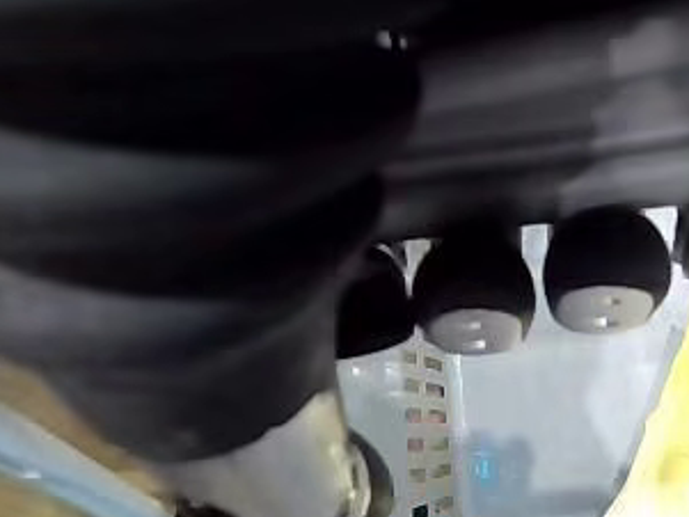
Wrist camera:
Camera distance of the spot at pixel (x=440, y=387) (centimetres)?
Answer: The camera is 32.8cm from the spot at pixel (x=440, y=387).
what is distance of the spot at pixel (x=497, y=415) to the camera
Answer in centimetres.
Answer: Depth: 32.9cm.
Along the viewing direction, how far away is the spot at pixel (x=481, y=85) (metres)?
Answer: The camera is 0.074m from the spot at pixel (x=481, y=85).
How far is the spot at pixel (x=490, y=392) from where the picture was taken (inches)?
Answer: It's 13.0in away.
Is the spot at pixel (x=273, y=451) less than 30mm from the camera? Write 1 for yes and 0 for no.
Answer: 0
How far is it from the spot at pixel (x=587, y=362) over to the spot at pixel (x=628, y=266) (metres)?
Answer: ~0.242m
